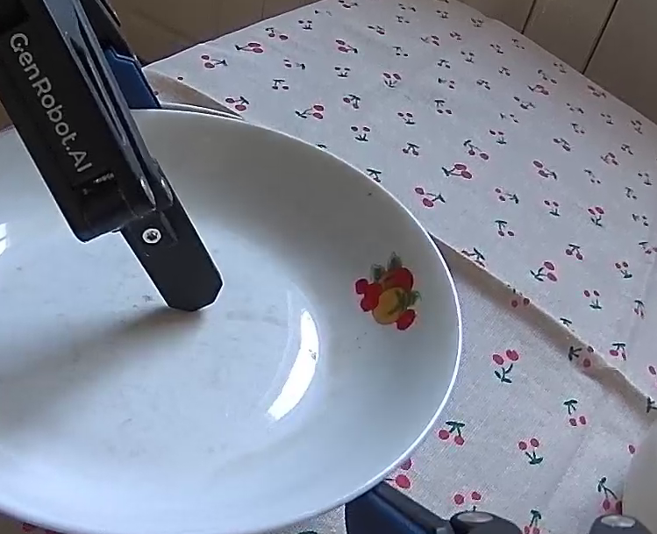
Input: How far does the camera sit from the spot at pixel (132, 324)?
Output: 16.6 centimeters
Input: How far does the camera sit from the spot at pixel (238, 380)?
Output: 16.4 centimeters
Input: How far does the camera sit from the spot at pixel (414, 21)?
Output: 48.0 centimeters
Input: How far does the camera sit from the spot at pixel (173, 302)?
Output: 16.9 centimeters
